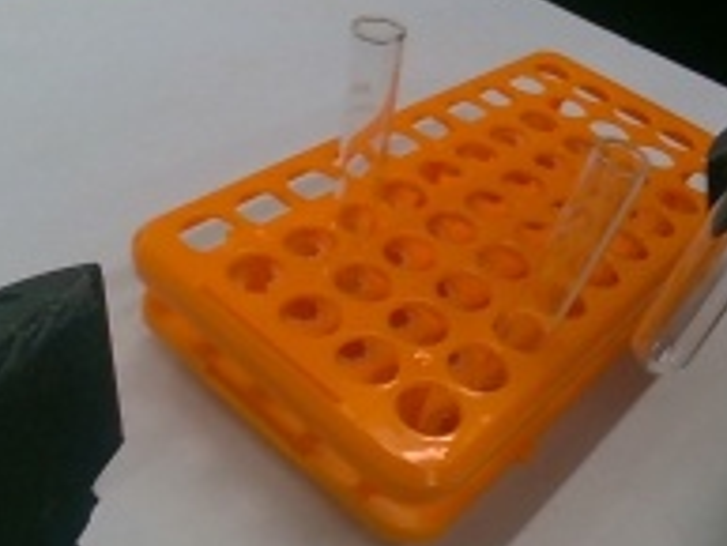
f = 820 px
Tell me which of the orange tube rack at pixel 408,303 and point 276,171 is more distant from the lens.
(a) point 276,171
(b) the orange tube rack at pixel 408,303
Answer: (a) point 276,171
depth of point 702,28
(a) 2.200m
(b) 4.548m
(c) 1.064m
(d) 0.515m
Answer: (c) 1.064m
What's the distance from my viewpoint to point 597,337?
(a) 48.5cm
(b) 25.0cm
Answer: (b) 25.0cm
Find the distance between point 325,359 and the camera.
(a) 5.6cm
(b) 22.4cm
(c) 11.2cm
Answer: (b) 22.4cm
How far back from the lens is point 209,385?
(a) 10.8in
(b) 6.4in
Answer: (a) 10.8in
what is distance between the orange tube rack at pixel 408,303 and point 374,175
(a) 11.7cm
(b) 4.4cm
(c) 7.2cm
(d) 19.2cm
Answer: (b) 4.4cm
